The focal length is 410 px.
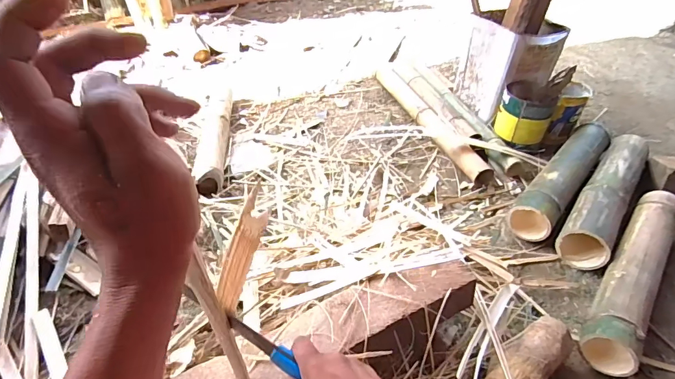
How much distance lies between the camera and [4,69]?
0.170 metres

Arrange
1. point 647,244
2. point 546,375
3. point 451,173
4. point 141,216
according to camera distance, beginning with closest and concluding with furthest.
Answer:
1. point 141,216
2. point 546,375
3. point 647,244
4. point 451,173

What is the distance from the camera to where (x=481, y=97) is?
5.364ft

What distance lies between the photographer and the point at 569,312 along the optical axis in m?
1.007

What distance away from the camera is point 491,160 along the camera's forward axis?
1.429 meters

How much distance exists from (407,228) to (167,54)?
5.285 ft

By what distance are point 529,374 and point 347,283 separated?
38.0 cm

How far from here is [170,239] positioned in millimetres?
205

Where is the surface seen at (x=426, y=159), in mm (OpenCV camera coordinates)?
(315, -105, 1469)

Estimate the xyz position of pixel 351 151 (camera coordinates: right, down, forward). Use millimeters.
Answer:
(49, -134, 1457)

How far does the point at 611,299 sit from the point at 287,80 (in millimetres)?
1528

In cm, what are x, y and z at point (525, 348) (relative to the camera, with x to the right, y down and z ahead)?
(37.1, 31.4, 81.4)

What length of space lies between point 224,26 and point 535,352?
2.251 meters

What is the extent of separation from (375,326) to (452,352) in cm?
22.2

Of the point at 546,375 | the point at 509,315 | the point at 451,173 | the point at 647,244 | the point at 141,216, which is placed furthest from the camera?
the point at 451,173

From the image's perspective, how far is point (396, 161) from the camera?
57.37 inches

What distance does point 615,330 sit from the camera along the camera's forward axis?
2.686ft

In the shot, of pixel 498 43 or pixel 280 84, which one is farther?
pixel 280 84

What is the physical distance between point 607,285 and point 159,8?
2.431 metres

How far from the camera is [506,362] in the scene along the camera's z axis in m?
0.786

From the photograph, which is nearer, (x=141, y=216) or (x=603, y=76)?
(x=141, y=216)

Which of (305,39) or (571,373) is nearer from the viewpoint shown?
(571,373)

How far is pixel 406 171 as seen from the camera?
142.2 cm
